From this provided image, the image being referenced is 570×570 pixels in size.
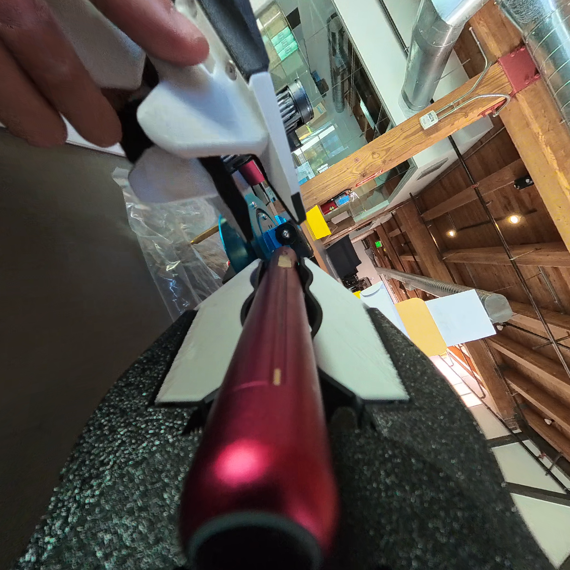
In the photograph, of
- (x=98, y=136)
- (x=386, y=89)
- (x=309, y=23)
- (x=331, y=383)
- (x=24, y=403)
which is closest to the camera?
(x=331, y=383)

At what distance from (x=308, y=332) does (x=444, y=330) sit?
1473 mm

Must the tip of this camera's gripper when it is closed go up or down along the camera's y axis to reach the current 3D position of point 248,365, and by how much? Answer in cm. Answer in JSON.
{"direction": "down", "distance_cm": 3.4}

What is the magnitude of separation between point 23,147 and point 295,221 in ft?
0.51

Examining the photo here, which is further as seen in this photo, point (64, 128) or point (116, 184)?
point (116, 184)

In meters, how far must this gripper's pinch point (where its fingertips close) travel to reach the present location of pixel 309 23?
5.78

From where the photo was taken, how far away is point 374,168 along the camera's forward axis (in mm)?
2447

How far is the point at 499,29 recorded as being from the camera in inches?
82.09

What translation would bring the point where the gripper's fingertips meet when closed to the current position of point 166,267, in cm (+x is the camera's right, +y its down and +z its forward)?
(-9.3, 0.1, 3.6)

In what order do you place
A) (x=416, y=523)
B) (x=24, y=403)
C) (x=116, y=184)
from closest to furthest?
(x=416, y=523) < (x=24, y=403) < (x=116, y=184)

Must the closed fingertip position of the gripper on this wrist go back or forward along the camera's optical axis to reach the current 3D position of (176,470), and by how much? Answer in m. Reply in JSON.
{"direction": "back", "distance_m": 0.106}

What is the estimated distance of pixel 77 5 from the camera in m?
0.09

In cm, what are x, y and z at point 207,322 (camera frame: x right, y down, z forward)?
(-2.9, 1.4, 8.8)

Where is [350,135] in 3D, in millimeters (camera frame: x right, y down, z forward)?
(1159, -2630, 4216)

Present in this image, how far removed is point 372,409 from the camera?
6.1cm

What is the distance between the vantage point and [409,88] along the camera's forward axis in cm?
310.1

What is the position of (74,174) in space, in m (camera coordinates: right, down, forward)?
(-0.135, -0.071, 0.154)

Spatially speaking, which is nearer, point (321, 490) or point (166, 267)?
point (321, 490)

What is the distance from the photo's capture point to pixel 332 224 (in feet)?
16.09

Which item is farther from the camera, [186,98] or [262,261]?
[262,261]

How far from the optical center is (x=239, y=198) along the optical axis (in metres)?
0.17

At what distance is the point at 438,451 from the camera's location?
0.05 m

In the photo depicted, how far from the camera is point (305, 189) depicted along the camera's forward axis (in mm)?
2632

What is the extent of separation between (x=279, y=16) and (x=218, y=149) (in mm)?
5905

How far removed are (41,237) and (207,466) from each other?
14.4 centimetres

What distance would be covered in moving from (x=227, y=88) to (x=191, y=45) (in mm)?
18

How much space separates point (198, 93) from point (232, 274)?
0.488 ft
